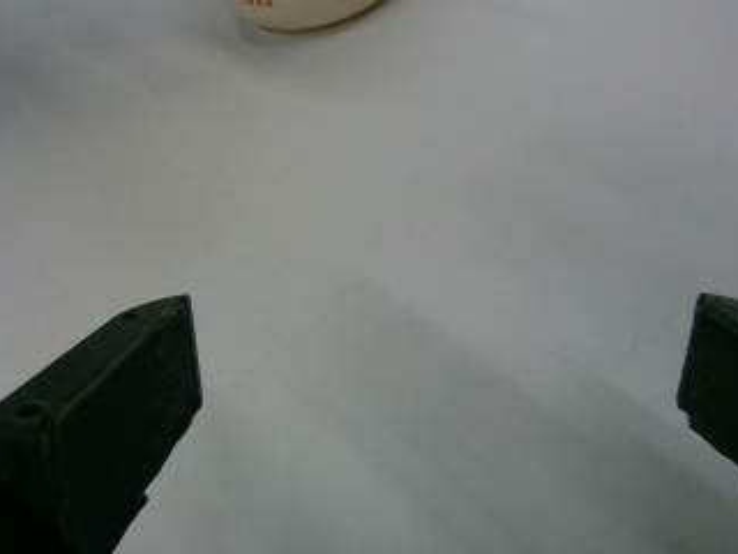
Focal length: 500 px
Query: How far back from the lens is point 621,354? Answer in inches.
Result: 5 inches
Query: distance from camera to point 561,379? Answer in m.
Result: 0.12 metres
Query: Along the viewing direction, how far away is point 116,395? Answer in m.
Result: 0.07 metres
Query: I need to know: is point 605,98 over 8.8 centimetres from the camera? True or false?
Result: True
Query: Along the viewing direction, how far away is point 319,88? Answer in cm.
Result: 21 centimetres
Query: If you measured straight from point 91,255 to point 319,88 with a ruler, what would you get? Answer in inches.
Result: 4 inches
